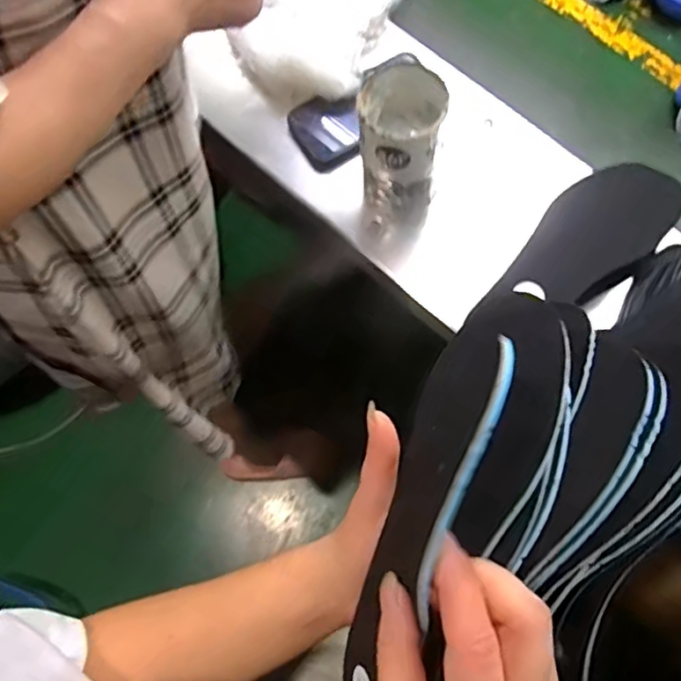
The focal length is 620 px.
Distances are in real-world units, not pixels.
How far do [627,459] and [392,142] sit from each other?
1.203 ft

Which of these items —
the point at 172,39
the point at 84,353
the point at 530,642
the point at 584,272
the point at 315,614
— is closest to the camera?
the point at 530,642

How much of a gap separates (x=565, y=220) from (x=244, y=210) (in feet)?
3.304

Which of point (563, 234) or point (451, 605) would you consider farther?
point (563, 234)

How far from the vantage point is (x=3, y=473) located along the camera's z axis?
53.04 inches

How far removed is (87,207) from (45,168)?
0.355ft

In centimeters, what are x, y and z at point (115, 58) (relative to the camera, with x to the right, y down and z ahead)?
(-13.6, -17.2, 39.4)

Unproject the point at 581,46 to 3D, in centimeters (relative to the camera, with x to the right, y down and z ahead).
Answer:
(28.8, -35.1, 72.3)

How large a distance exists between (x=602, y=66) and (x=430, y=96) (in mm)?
280

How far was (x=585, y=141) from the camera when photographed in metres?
0.738

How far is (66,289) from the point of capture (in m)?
0.523

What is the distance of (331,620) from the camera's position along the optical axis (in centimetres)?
33.0

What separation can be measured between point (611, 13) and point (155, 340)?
646 mm

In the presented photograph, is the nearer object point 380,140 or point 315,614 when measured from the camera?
point 315,614

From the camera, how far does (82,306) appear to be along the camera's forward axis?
21.36 inches

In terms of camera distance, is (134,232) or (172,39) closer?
(172,39)

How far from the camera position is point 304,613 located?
329 millimetres

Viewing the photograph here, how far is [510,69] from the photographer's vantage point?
75.6cm

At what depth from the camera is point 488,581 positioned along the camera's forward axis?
220 millimetres

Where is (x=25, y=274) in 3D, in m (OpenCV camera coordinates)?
(-0.245, -0.051, 0.507)

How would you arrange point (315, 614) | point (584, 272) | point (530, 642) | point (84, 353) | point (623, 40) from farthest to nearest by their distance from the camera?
point (623, 40) → point (84, 353) → point (584, 272) → point (315, 614) → point (530, 642)

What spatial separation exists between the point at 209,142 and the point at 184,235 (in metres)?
0.656

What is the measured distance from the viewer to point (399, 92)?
57.8 centimetres
